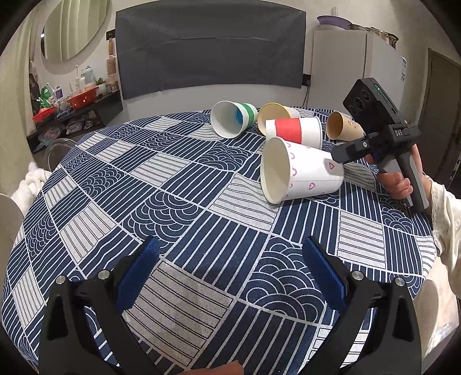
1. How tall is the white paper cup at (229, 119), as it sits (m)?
Approximately 0.061 metres
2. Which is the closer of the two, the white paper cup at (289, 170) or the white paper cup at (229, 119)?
The white paper cup at (289, 170)
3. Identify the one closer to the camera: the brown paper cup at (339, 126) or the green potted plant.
The brown paper cup
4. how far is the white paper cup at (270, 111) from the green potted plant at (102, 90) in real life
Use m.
Approximately 0.978 metres
